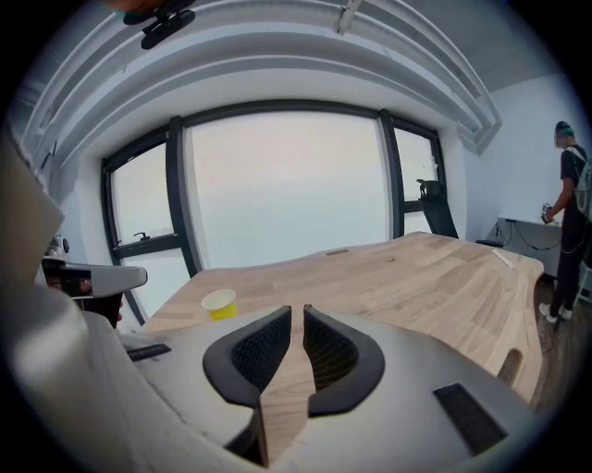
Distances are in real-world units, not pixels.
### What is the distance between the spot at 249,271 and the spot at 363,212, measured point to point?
95.0 cm

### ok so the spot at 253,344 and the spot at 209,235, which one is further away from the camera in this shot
the spot at 209,235

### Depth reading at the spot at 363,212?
104.4 cm

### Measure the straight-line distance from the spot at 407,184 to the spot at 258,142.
131.1 cm

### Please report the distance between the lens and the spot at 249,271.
55.5 cm

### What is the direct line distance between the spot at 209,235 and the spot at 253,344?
100.0 cm

